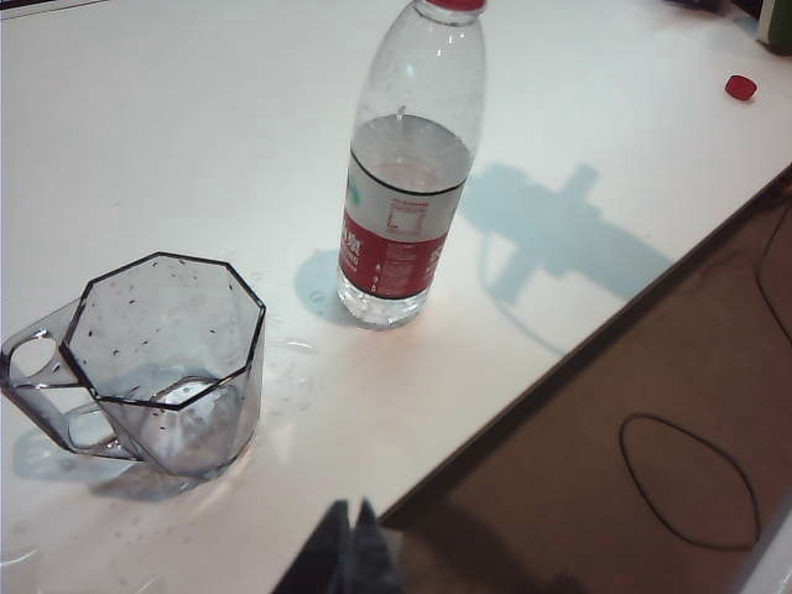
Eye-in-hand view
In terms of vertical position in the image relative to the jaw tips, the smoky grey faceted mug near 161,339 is further up.
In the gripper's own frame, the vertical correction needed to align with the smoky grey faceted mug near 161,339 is 83 mm down.
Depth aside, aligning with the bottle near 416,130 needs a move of 12 mm to the right and 20 mm up.
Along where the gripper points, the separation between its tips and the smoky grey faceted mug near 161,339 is 183 mm.
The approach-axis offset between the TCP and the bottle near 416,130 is 207 mm.
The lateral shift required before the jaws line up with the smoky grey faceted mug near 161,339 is 121 mm to the left.
